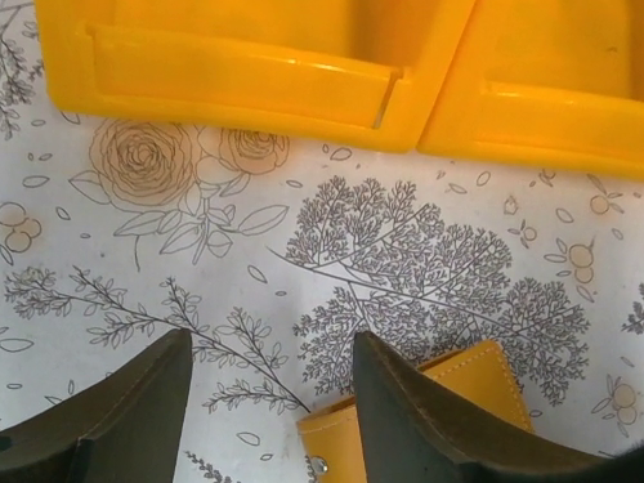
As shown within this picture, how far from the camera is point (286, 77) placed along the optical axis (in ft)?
0.558

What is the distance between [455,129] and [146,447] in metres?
0.138

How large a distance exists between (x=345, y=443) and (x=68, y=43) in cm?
15.2

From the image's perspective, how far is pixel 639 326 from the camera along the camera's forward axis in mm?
237

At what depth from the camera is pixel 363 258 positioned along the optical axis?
0.699 ft

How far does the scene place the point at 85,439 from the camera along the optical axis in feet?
0.243

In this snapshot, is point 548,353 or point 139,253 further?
point 548,353

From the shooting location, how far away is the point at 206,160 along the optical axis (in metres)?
0.204

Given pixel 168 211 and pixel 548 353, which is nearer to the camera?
pixel 168 211

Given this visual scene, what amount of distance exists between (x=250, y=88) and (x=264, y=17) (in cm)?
5.8

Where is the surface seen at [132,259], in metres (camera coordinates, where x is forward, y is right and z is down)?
(0.193, -0.068, 0.006)

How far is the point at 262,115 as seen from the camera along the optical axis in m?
0.178

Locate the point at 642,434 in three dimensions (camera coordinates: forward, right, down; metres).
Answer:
(0.230, 0.130, 0.079)

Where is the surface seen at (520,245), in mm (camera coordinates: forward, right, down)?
(229, 80, 2)

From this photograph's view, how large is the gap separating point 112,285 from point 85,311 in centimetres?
1.3

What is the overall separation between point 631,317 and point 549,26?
0.415ft

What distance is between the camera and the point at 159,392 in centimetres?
10.9

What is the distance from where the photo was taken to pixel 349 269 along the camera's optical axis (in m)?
0.211

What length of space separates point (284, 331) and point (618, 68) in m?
0.182

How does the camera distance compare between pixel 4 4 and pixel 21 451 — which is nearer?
pixel 21 451

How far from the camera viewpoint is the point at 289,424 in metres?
0.197

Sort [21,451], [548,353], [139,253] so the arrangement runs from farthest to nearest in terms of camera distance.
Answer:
[548,353]
[139,253]
[21,451]

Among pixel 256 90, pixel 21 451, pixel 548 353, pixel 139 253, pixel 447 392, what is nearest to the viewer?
pixel 21 451
